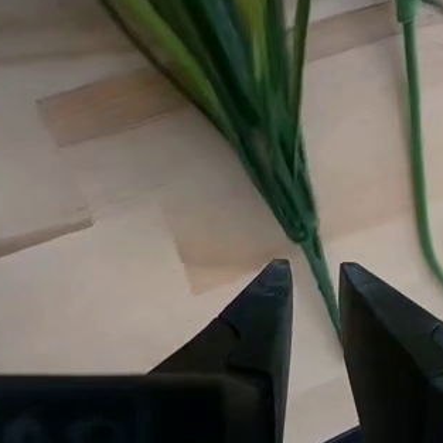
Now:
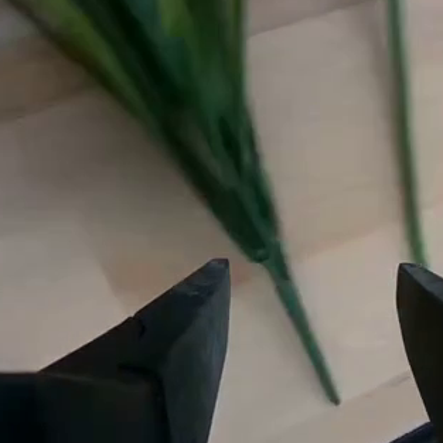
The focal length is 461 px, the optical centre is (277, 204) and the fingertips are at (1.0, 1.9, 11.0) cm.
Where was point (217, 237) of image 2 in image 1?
[267, 222]
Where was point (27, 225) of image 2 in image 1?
[125, 211]
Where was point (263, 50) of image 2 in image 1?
[312, 75]
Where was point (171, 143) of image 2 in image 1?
[245, 153]
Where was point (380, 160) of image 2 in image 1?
[397, 161]
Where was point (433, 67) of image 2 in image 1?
out of view
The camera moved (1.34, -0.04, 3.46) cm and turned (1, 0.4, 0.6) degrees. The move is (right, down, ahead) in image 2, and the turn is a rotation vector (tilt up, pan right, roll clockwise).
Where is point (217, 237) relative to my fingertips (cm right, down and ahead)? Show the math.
In image 1: (267, 222)
Lens distortion: small
Corrected for the turn = (267, 222) rotated by (-1, -0.4, -0.6) degrees = (264, 230)
Disparity in x = 264 - 217 = 47 px
Pixels from centre = 264 - 277 = -13 px
Depth = (focal length * move right - pixels from centre * move ahead) / disparity = (461 * 1.34 - (-13) * 3.46) / 47 = (617.74 - (-44.98)) / 47 = 662.72 / 47 = 14.1 cm
Right of the camera = (x - centre x) * depth / focal length = (217 - 277) * 14.1 / 461 = -1.8 cm
Down from the camera = (y - centre y) * depth / focal length = (237 - 204) * 14.1 / 461 = 1.0 cm
Offset = (right, down, depth) - fingertips = (-1.8, 1.0, 14.1) - (1.0, 1.9, 11.0) = (-2.8, -0.9, 3.1) cm
Is that point where the fingertips would close? no
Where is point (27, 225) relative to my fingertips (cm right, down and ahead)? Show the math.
In image 1: (125, 211)
Lens distortion: small
Corrected for the turn = (125, 211) rotated by (-1, -0.4, -0.6) degrees = (121, 221)
Disparity in x = 121 - 27 = 94 px
Pixels from centre = 121 - 277 = -156 px
Depth = (focal length * move right - pixels from centre * move ahead) / disparity = (461 * 1.34 - (-156) * 3.46) / 94 = (617.74 - (-539.76)) / 94 = 1157.5 / 94 = 12.3 cm
Right of the camera = (x - centre x) * depth / focal length = (27 - 277) * 12.3 / 461 = -6.7 cm
Down from the camera = (y - centre y) * depth / focal length = (225 - 204) * 12.3 / 461 = 0.6 cm
Offset = (right, down, depth) - fingertips = (-6.7, 0.6, 12.3) - (1.0, 1.9, 11.0) = (-7.7, -1.3, 1.3) cm
Is that point where the fingertips would close? no
